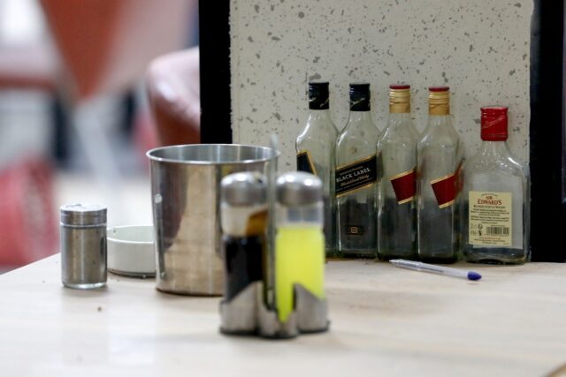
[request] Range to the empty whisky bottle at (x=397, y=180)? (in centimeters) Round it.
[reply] roughly 185 cm
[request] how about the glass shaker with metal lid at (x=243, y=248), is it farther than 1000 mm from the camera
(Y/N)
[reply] Y
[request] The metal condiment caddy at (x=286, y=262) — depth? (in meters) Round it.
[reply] roughly 1.56 m
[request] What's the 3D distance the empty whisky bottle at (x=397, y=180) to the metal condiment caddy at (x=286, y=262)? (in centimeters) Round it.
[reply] roughly 33 cm
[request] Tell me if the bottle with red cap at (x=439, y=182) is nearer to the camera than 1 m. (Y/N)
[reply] N
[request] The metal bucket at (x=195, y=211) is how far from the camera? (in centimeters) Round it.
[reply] roughly 169 cm
